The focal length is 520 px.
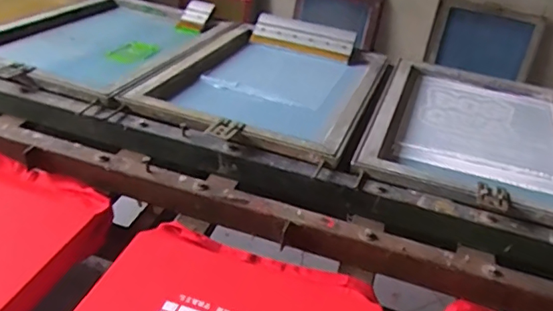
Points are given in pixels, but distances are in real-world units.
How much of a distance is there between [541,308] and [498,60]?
1810mm

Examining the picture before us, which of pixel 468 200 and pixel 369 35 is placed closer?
pixel 468 200

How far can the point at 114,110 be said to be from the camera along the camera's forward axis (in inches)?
39.59

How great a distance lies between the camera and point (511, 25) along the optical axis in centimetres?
228.2

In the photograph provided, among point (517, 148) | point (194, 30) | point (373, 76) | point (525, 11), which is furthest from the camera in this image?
point (525, 11)

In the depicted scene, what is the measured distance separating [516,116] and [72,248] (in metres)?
0.998

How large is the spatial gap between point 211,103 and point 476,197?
0.563 metres

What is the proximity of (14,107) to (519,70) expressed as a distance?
210.3cm

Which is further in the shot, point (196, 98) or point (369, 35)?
point (369, 35)

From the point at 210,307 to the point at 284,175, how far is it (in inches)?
11.53

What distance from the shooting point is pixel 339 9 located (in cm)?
249.9

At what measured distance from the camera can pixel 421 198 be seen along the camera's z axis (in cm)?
92.1

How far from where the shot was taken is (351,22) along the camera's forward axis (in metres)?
2.524

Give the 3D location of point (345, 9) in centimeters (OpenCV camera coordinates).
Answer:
(33.3, -70.3, 250.1)

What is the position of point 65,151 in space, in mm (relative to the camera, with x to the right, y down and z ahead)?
(-367, -8, 907)

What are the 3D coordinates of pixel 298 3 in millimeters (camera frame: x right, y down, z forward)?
(107, -726, 2491)

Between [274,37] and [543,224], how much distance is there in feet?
2.784

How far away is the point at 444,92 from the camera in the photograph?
1.302 meters

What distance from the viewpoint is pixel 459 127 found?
1171 millimetres

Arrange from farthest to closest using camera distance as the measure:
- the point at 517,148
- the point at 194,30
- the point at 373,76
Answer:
the point at 194,30, the point at 373,76, the point at 517,148

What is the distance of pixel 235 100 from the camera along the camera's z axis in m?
1.148

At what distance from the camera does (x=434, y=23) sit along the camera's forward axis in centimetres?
242.8

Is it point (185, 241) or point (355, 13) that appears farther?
point (355, 13)
